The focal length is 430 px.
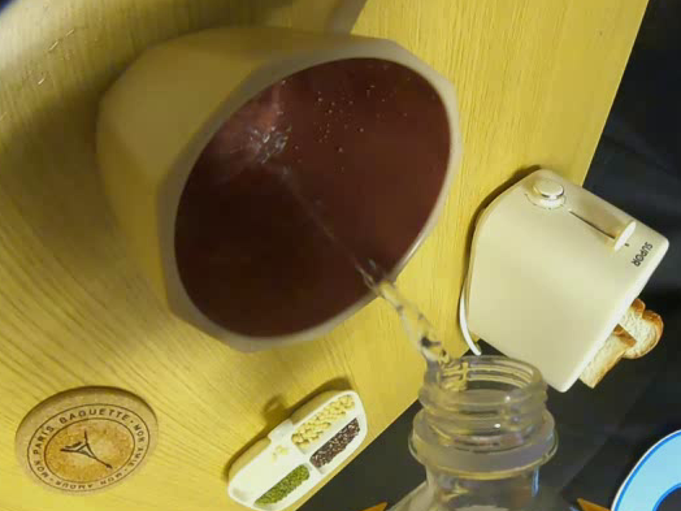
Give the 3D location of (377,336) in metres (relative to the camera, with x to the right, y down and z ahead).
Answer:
(0.034, 0.087, 0.399)

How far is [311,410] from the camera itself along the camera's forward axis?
0.339m

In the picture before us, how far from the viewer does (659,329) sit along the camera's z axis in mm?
345

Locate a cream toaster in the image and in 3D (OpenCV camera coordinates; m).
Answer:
[564, 278], at (0.182, 0.018, 0.314)

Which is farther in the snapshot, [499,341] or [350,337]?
[499,341]

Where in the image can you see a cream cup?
(285, 186)

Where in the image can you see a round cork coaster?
[86,441]

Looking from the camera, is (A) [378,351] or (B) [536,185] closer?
(B) [536,185]

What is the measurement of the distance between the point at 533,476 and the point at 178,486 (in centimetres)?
28.9

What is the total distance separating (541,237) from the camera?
33.0cm

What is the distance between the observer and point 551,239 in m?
0.324

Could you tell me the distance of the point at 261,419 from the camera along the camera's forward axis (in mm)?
318

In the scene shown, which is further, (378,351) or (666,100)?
(666,100)

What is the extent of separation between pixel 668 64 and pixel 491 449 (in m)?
0.992

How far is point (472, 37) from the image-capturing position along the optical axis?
0.231 m

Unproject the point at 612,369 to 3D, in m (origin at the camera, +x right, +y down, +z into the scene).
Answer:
(0.421, 0.201, 0.544)

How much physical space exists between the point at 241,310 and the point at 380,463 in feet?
1.732

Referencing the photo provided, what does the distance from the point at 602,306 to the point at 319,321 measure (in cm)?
28.0

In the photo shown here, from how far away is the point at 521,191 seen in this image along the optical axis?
36.5 cm

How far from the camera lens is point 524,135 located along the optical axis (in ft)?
1.197
